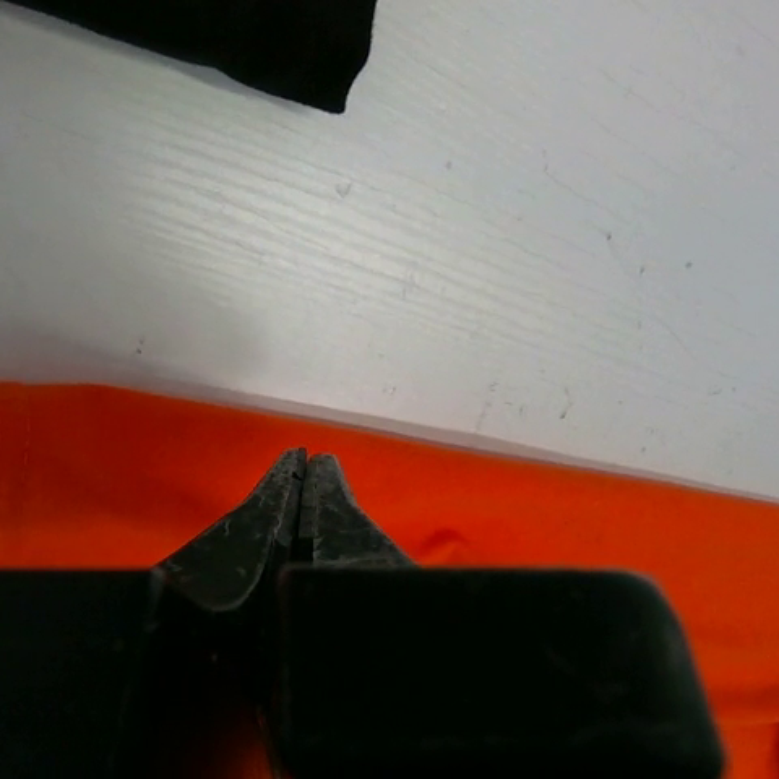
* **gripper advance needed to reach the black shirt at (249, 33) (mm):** 57
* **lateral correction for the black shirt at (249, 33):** left
